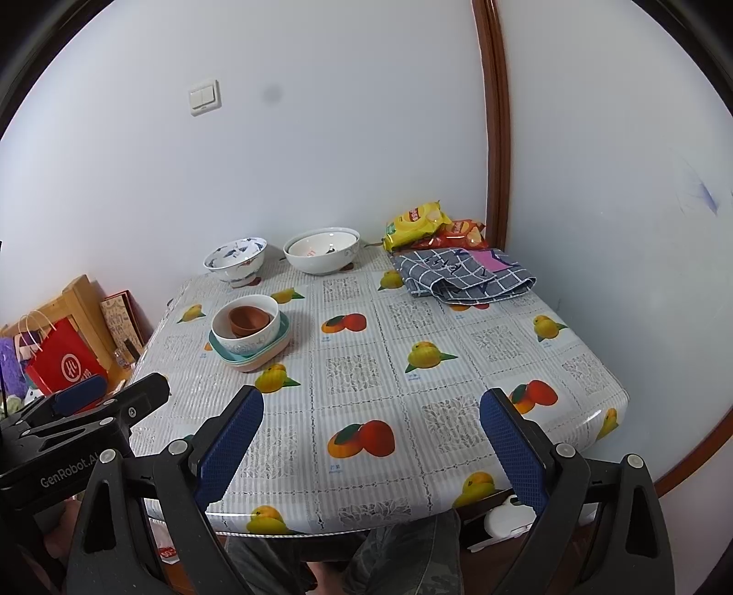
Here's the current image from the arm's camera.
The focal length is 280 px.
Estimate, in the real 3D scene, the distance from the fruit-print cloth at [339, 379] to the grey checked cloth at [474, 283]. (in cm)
32.3 cm
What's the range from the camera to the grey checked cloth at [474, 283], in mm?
536 mm
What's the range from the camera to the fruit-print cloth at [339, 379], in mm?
408 mm
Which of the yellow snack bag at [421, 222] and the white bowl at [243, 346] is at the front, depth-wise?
the white bowl
